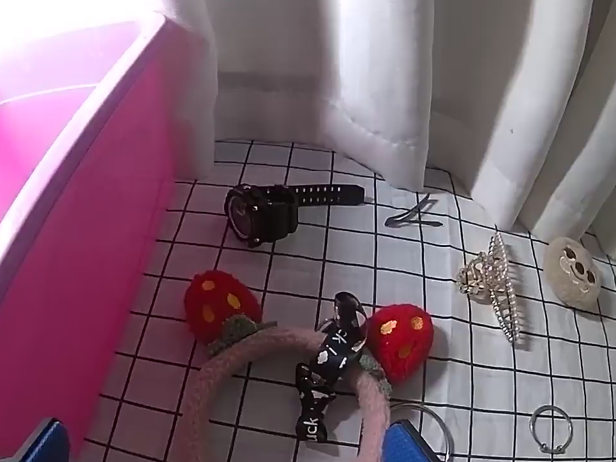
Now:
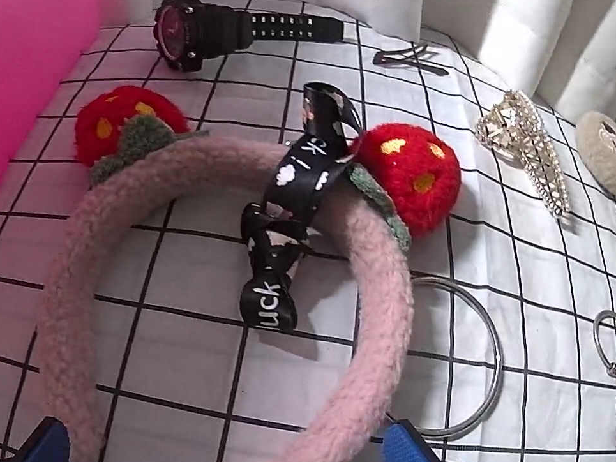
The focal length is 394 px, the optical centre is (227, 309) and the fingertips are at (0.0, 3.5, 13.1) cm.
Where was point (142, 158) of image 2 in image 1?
[237, 342]
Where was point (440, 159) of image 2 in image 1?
[419, 330]
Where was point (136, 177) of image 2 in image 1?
[235, 355]
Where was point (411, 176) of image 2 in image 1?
[397, 349]
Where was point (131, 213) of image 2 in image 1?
[230, 372]
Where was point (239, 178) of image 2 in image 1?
[295, 351]
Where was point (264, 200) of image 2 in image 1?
[310, 368]
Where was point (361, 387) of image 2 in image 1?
out of view
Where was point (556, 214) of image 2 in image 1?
[512, 337]
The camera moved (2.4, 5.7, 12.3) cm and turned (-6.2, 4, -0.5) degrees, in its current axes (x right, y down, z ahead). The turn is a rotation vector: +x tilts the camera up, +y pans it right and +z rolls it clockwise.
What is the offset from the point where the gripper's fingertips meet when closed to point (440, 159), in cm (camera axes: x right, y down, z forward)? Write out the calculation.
In image 1: (419, 330)
Lens distortion: too large to triangulate
Estimated depth ≈ 15.4 cm
Right of the camera ≈ 9.9 cm
Down from the camera ≈ -7.0 cm
From the fingertips = (right, down, depth) - fingertips = (9.9, -7.0, 15.4) - (0.0, 3.5, 13.1) = (9.9, -10.5, 2.3) cm
Between the fingers? no
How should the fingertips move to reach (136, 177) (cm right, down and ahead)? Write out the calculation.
In image 1: (235, 355)
Lens distortion: small
With the camera's turn undone = (235, 355) rotated by (6.2, -4, 0.5) degrees = (207, 312)
Parallax in y = 312 - 177 = 135 px
Pixels from centre = 312 - 309 = 3 px
Depth = (focal length · move down - pixels from centre · move ahead) / parallax = (394 · 5.7 - 3 · 12.3) / 135 = (2245.8 - 36.9) / 135 = 2208.9 / 135 = 16.4 cm
Right of the camera ≈ -4.0 cm
Down from the camera ≈ -5.8 cm
From the fingertips = (right, down, depth) - fingertips = (-4.0, -5.8, 16.4) - (0.0, 3.5, 13.1) = (-4.0, -9.3, 3.3) cm
Between the fingers? no
